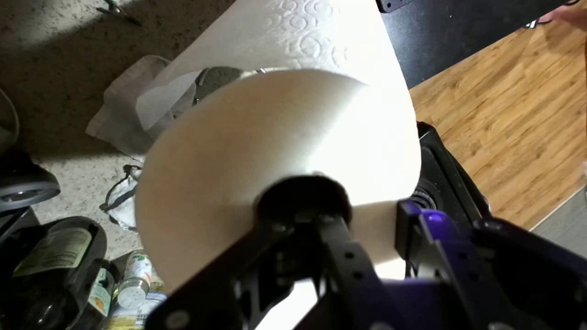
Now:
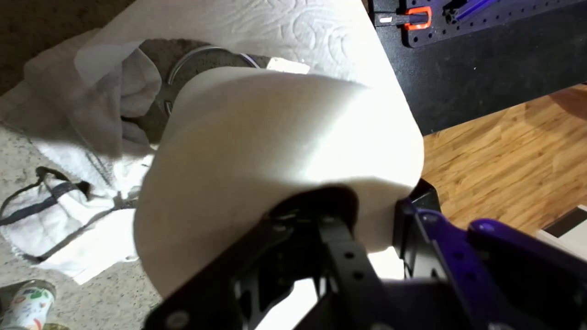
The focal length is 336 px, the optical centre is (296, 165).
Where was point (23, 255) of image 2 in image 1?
[128, 228]
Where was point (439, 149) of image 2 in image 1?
[461, 99]
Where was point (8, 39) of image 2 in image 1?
[89, 77]
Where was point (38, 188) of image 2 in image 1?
[127, 180]
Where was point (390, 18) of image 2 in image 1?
out of view
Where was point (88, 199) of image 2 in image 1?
hidden
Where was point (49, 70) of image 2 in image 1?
[120, 92]
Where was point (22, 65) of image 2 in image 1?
[102, 93]
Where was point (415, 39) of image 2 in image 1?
[389, 5]
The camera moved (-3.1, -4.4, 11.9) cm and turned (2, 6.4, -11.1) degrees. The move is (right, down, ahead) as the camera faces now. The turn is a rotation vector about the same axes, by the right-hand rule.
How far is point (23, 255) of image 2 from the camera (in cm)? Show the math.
Match in image 1: (128, 228)
Lens distortion: small
Corrected for the turn = (128, 228) rotated by (-2, -6.4, 11.1) degrees = (66, 205)
Disparity in y = 205 − 255 = -50 px
Pixels from centre = 205 − 165 = 40 px
Depth = (focal length × move down − pixels from centre × move ahead) / disparity = (336 × (-4.4) − 40 × 11.9) / (-50) = (-1478.4 − 476) / (-50) = -1954.4 / (-50) = 39.1 cm
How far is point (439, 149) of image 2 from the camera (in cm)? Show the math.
Match in image 1: (461, 99)
Lens distortion: small
Corrected for the turn = (461, 99) rotated by (-2, -6.4, 11.1) degrees = (424, 142)
Disparity in x = 424 − 439 = -15 px
Pixels from centre = 424 − 296 = 128 px
Depth = (focal length × move right − pixels from centre × move ahead) / disparity = (336 × (-3.1) − 128 × 11.9) / (-15) = (-1041.6 − 1523.2) / (-15) = -2564.8 / (-15) = 171.0 cm
